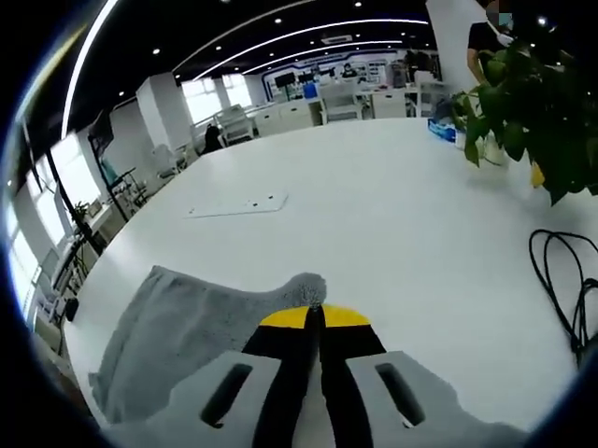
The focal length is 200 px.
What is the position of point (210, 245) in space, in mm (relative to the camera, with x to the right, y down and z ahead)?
(-172, 48, 319)

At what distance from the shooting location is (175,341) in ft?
0.53

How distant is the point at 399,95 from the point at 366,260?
2523 millimetres

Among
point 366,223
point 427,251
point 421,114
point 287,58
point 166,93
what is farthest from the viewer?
point 287,58

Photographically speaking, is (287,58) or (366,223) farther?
(287,58)

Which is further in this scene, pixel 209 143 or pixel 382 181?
pixel 209 143

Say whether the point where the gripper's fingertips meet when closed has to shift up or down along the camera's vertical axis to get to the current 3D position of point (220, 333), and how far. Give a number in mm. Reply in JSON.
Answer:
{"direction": "down", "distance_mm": 70}

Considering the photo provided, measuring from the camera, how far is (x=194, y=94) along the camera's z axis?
13.073 feet

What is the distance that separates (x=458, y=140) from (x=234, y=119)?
289.3 cm

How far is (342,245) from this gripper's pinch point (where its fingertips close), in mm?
133

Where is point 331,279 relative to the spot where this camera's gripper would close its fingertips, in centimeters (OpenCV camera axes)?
(1.5, 1.4, 8.9)

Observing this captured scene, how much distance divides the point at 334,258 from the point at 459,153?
435 mm

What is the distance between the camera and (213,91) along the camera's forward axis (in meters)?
4.52

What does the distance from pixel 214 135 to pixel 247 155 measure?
2.17 metres

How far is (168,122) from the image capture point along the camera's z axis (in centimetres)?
302.3

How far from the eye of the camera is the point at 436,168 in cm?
34.4

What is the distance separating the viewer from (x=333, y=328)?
8.5 centimetres

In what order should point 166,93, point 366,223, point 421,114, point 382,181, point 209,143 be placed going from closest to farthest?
1. point 366,223
2. point 382,181
3. point 421,114
4. point 209,143
5. point 166,93

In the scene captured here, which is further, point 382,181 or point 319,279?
point 382,181

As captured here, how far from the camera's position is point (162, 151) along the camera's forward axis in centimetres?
259.3

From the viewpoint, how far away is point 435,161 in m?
0.37

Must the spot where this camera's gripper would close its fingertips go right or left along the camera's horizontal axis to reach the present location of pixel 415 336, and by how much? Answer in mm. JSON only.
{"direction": "right", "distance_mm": 88}

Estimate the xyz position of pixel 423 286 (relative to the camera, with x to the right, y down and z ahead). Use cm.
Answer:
(12.4, 7.2, 17.7)

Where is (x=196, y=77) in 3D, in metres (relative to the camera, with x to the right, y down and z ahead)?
(-3.170, -4.016, 3.890)

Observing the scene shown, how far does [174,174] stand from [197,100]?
9.962 ft

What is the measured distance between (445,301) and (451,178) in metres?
0.26

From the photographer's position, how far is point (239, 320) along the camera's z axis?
0.606 feet
